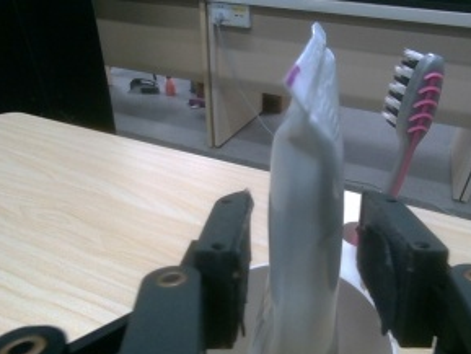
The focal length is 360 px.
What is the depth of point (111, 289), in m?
0.259
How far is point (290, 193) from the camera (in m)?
0.075
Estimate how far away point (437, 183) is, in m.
1.590
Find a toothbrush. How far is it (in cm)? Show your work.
Pixel: (411, 101)
Edge pixels: (383, 116), (427, 129)
Span in pixels = √((427 - 383)² + (129 - 116)²) = 46 px
Real span ≈ 1.6 cm
Depth = focal length · real span / span in pixels = 360 · 1.6 / 46 = 12.5 cm
